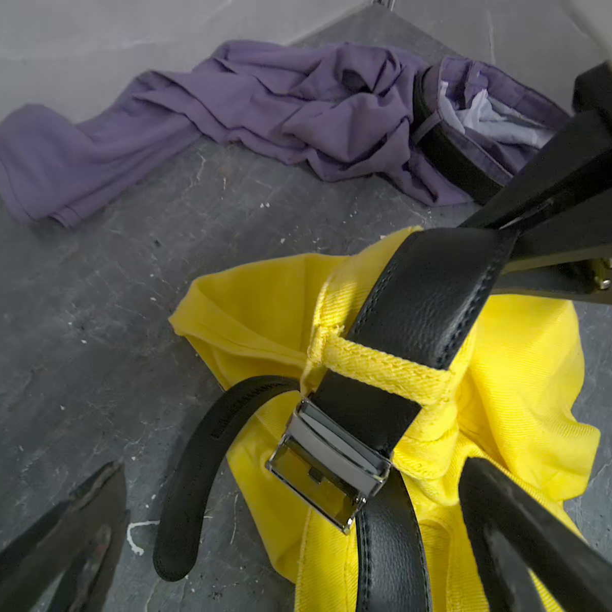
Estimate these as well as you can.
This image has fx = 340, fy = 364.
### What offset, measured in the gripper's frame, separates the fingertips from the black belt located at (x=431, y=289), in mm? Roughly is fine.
46 mm to the right; 36 mm up; 43 mm forward

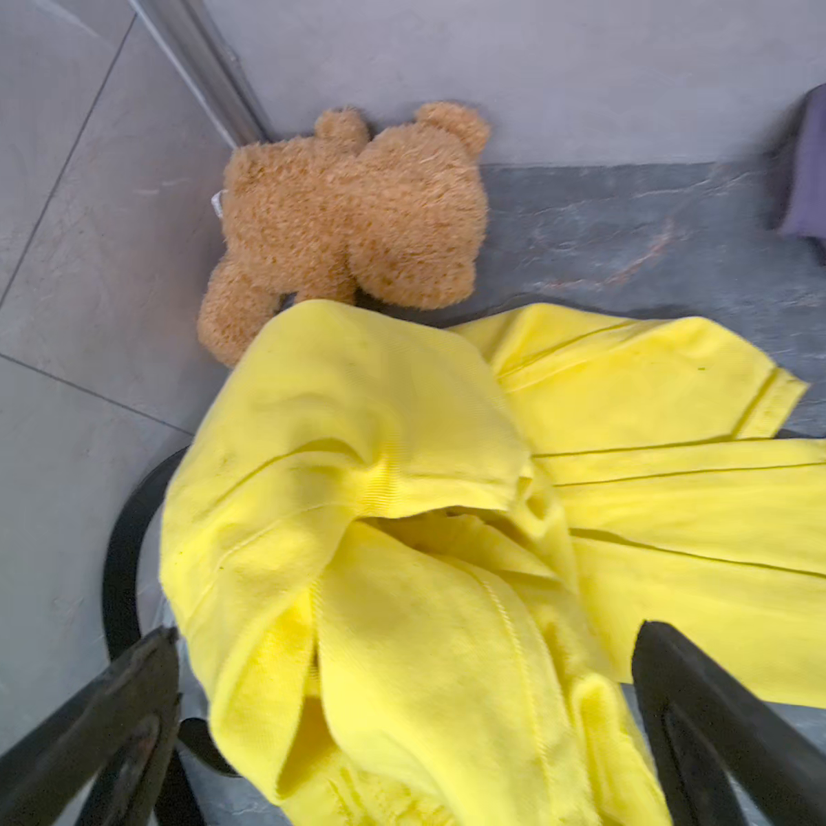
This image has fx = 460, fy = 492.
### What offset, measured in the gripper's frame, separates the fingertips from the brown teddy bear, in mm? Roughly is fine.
45 mm to the left; 47 mm up; 300 mm forward

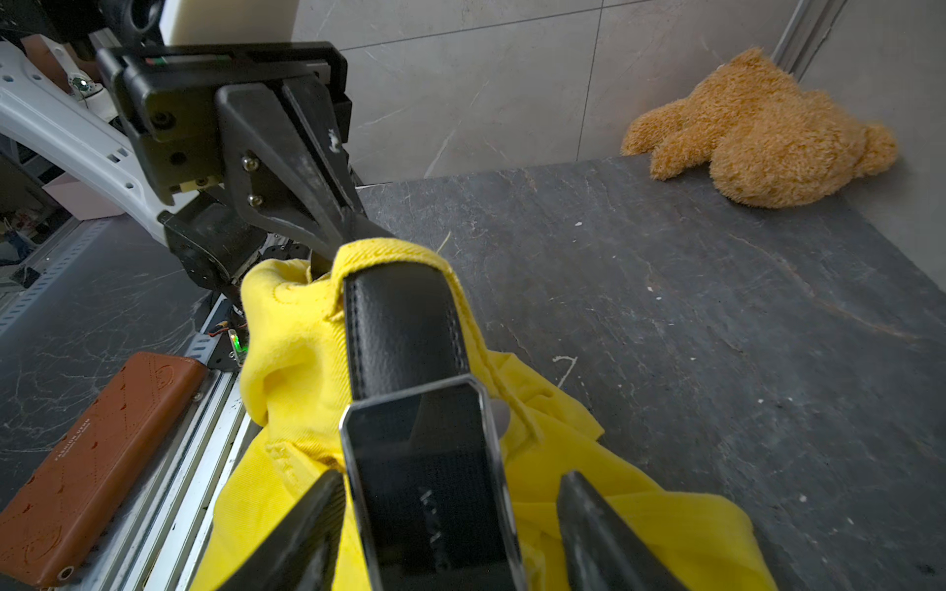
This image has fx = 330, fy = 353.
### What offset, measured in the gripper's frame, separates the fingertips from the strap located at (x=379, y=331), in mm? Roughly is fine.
23 mm to the left; 36 mm up; 19 mm forward

